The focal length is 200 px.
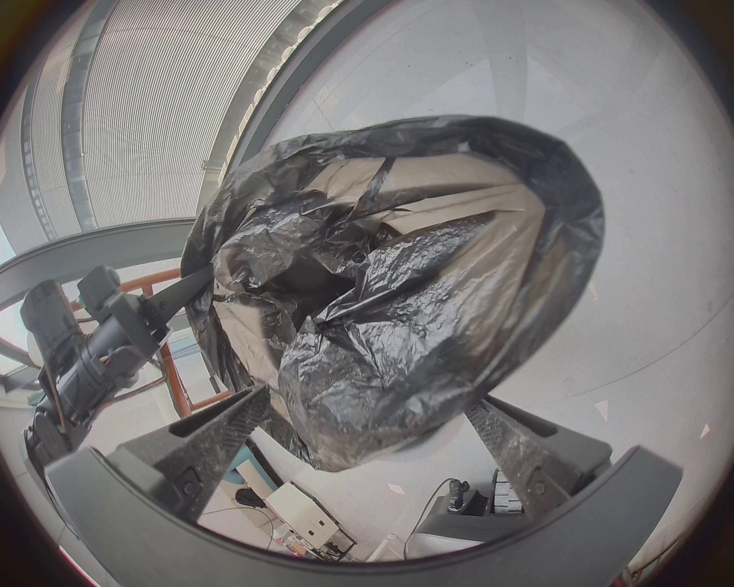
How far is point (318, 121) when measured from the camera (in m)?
0.386

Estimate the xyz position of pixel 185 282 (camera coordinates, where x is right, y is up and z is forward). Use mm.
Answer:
(-167, 11, 144)

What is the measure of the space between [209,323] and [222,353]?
0.110 ft

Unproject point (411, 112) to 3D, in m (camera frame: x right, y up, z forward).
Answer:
(0.079, 0.321, 0.271)

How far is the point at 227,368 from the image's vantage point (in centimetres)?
17.2

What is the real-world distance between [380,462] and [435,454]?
9.78 inches

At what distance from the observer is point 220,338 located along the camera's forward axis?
0.172 metres

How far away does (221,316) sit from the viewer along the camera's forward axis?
0.174 metres

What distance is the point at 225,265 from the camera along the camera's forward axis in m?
0.128

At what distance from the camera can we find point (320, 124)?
38.5cm

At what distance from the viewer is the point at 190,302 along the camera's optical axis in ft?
0.510

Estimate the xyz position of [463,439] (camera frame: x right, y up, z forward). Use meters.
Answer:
(0.217, -0.326, 0.357)

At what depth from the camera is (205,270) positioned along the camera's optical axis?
158 millimetres

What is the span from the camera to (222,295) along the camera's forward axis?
16.9 centimetres
